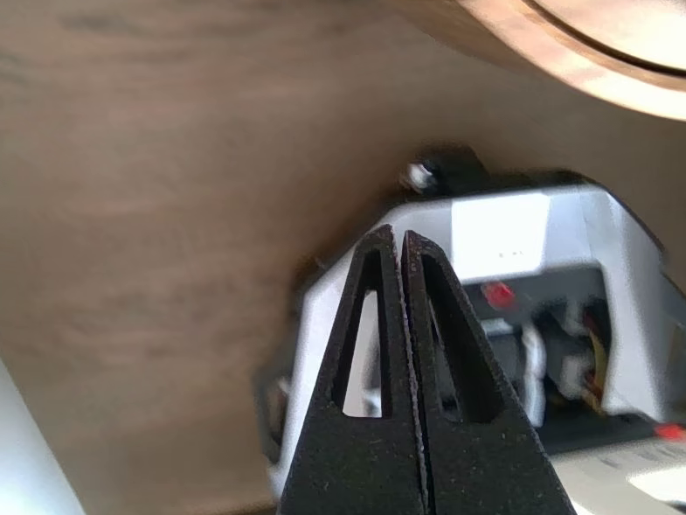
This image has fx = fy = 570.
Input: Of pixel (606, 480) and pixel (80, 158), which has the smaller depth?
Output: pixel (606, 480)
Input: Is pixel (160, 294) more in the foreground than pixel (467, 177)?
Output: no
Input: From where this photo was taken, how far away is pixel (197, 458) (inches)? Leave out the unit.
Output: 39.5
Input: Say the depth of pixel (278, 232). [inches] Leave out the unit.
Output: 34.0
